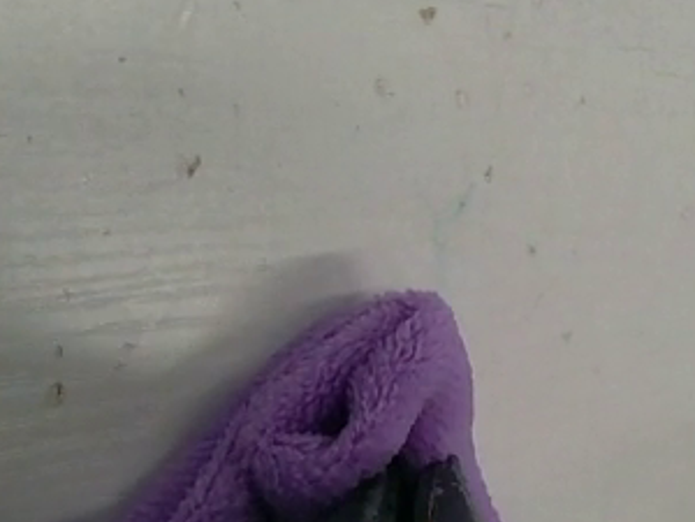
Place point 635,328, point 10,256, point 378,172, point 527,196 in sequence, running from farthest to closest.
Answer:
1. point 635,328
2. point 527,196
3. point 378,172
4. point 10,256

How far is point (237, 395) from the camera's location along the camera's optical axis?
0.143 metres

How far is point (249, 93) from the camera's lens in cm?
13.7

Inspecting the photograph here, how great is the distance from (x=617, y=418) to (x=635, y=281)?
0.108 feet

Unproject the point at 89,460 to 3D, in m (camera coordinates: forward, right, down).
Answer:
(0.129, -0.036, 0.028)

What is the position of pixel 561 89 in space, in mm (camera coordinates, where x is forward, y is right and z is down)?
(178, 43, -34)

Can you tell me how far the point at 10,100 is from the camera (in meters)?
0.117

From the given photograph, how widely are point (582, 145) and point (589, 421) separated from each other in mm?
63

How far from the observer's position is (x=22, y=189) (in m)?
0.119

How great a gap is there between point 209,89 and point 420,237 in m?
0.047

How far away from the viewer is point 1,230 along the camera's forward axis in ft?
0.389

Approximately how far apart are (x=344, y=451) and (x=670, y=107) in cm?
12.3

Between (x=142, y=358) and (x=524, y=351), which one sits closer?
(x=142, y=358)

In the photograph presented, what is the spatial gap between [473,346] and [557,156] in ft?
0.138

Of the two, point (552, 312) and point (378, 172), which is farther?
point (552, 312)

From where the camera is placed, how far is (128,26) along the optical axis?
125 mm

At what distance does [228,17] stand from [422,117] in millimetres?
39

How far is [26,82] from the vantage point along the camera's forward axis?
0.387 feet

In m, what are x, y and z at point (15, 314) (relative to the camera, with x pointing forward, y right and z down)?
(0.121, -0.042, 0.007)

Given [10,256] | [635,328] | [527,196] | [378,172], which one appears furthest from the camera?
[635,328]

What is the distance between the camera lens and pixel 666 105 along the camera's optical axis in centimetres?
20.0

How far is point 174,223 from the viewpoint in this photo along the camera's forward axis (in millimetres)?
132
